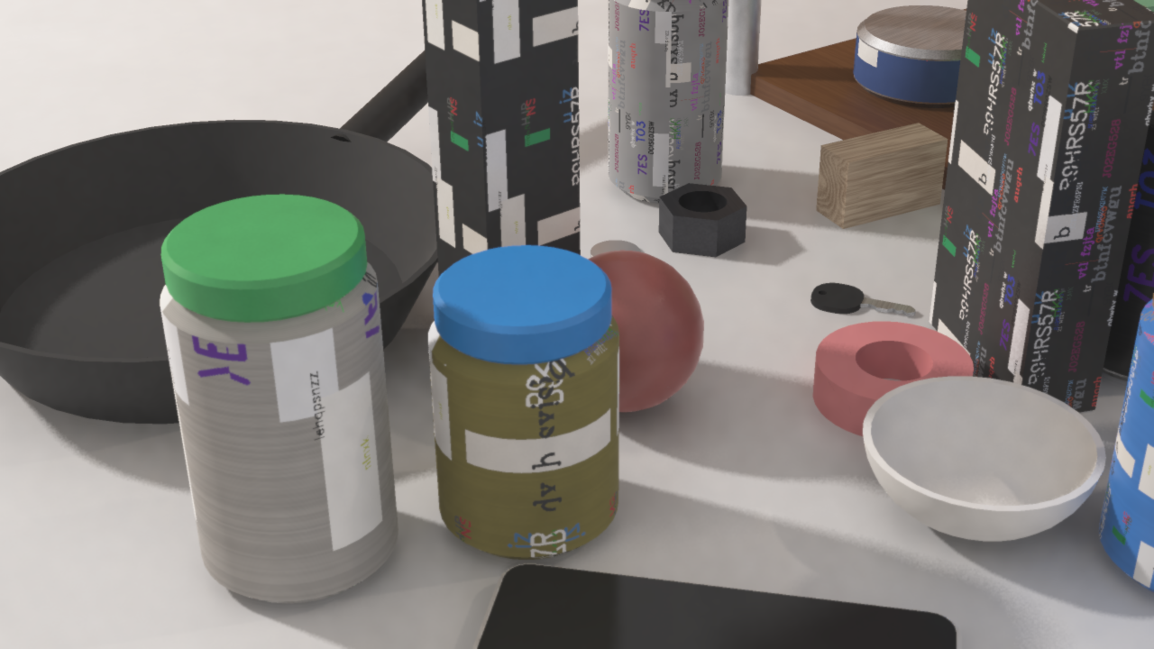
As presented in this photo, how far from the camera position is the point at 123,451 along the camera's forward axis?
63.7 centimetres

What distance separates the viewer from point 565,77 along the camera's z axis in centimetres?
62.0

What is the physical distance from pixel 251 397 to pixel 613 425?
5.21 inches

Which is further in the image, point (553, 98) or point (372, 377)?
point (553, 98)

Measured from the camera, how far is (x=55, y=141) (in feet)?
2.979

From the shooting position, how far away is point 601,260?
635mm

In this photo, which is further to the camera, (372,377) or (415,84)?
(415,84)

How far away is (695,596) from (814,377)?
0.492 feet

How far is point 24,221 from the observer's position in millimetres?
765

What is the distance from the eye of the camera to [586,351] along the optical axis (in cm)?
53.9

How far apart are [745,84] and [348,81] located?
24.7cm

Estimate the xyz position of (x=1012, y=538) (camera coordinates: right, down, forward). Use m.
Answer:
(0.156, 0.077, 0.565)

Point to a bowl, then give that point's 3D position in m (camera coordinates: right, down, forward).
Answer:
(982, 456), at (0.159, 0.052, 0.618)

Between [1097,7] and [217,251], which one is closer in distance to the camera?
[217,251]

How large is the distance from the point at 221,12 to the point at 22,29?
133 millimetres

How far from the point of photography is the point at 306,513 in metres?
0.530

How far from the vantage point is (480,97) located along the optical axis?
1.963ft

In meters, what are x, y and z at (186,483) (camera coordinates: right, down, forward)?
(-0.153, 0.062, 0.618)

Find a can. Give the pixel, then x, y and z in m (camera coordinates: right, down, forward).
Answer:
[911, 55], at (0.189, -0.152, 0.889)
